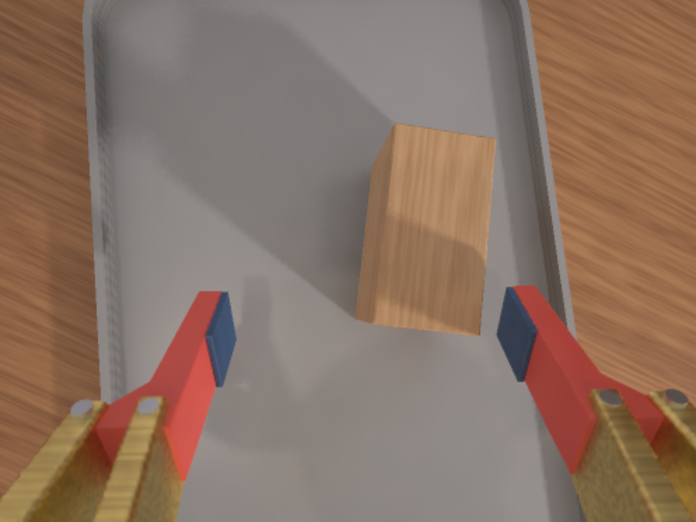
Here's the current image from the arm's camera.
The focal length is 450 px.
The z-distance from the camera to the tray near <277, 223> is 0.198 metres.
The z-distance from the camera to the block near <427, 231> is 0.154 metres.
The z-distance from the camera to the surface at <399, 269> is 0.152 metres.
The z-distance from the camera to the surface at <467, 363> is 0.201 metres.
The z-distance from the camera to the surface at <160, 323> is 0.188 metres.
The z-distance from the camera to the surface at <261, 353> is 0.191 metres.
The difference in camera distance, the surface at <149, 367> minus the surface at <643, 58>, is -0.044 metres.
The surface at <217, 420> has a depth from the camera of 0.187 metres.
